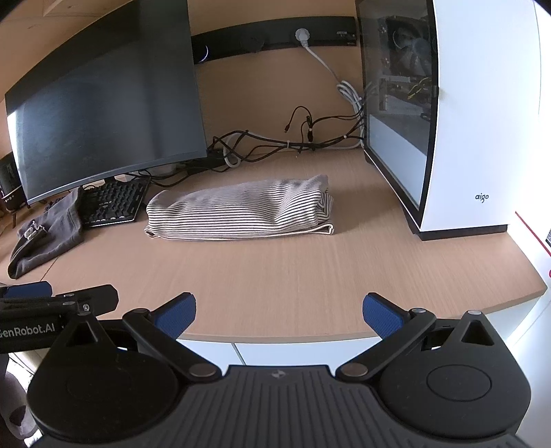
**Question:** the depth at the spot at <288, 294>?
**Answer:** 11.9 inches

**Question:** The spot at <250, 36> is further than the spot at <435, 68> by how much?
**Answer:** 11.6 inches

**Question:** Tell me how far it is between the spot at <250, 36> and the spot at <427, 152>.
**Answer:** 20.1 inches

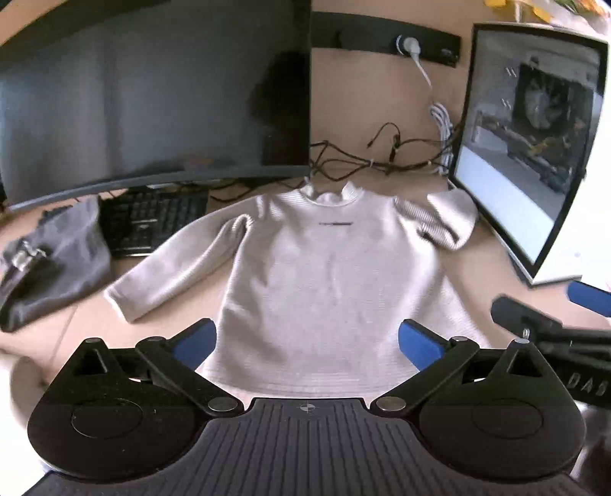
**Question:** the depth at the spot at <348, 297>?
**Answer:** 14.2 inches

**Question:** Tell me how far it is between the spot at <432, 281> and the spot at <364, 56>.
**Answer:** 18.6 inches

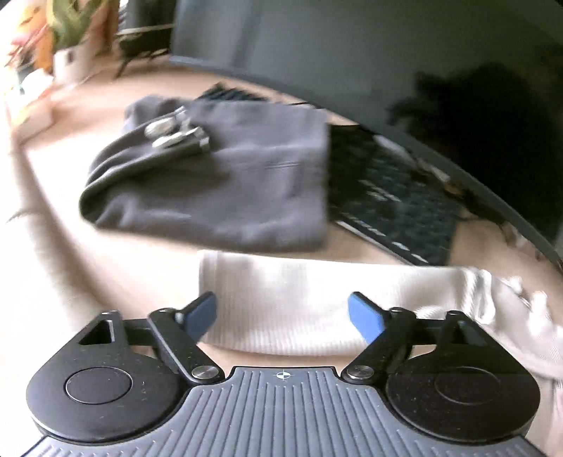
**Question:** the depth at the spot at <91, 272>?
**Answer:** 8.0 inches

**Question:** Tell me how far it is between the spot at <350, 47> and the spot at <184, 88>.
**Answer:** 16.0 inches

